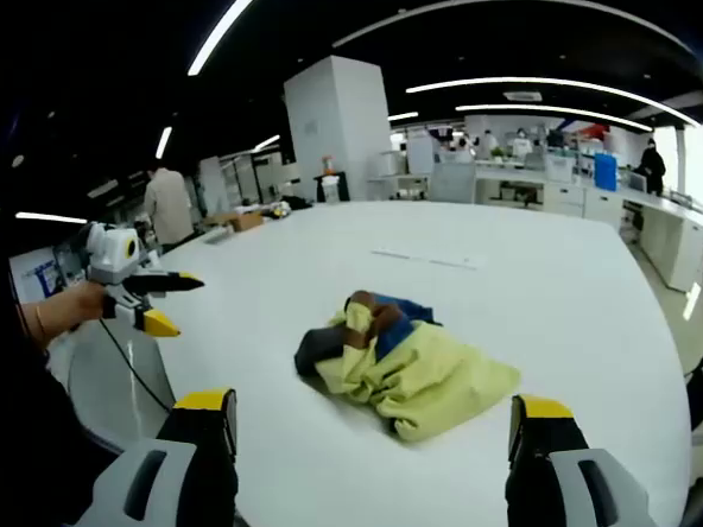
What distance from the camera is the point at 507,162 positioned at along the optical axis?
364.4 centimetres

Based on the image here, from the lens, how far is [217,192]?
213.33 inches

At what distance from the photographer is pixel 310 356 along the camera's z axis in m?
0.303

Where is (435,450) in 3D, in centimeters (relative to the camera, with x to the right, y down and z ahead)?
(7.8, 17.8, 18.2)

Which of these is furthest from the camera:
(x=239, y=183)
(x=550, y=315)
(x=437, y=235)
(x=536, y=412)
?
(x=239, y=183)

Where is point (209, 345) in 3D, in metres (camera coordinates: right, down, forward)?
(-0.274, 0.152, 0.408)

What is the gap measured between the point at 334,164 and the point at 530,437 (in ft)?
10.654

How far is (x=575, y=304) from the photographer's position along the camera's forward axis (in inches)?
12.07

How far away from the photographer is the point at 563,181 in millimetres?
1500

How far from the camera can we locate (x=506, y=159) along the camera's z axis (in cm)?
384.8

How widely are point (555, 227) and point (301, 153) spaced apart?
3357 millimetres

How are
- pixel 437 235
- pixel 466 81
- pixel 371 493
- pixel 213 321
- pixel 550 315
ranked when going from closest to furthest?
pixel 371 493 → pixel 550 315 → pixel 213 321 → pixel 437 235 → pixel 466 81

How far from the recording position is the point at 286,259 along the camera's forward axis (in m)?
0.756

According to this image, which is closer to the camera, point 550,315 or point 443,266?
point 550,315

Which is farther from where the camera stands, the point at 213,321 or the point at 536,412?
the point at 213,321

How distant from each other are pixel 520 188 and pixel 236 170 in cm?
611.9

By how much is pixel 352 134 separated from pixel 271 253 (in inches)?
99.41

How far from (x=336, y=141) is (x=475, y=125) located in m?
4.677

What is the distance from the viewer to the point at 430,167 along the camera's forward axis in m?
2.361

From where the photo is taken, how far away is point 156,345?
435 mm

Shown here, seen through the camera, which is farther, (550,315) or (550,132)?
(550,132)

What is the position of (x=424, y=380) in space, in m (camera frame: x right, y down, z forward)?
(0.071, 0.114, 0.221)

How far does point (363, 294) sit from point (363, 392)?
11.0 cm
